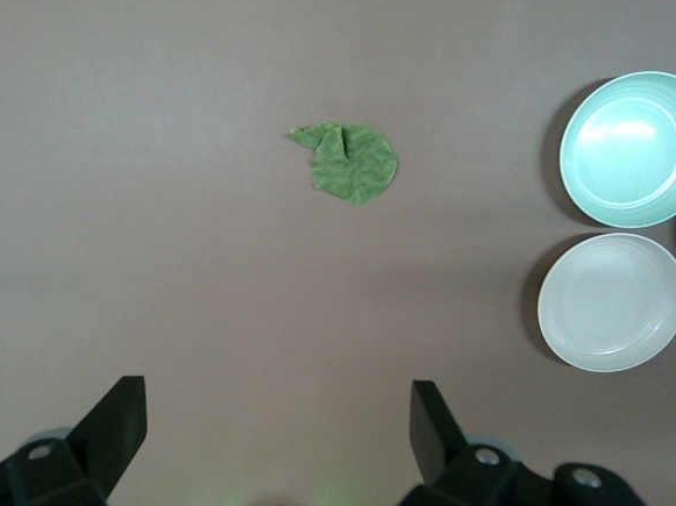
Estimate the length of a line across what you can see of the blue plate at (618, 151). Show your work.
True size ≈ 18.9 cm
Edge pixels: (617, 78), (617, 226)
Size in pixels = 226 - 78 = 148 px
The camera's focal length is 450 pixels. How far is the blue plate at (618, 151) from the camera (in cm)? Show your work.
Distance = focal length · true size / size in pixels = 450 · 18.9 / 148 = 57.5 cm
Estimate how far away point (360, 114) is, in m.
0.600
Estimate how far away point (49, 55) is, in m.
0.597
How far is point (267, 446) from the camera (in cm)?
68.2
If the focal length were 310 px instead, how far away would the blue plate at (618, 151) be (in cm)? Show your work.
Distance = focal length · true size / size in pixels = 310 · 18.9 / 148 = 39.6 cm
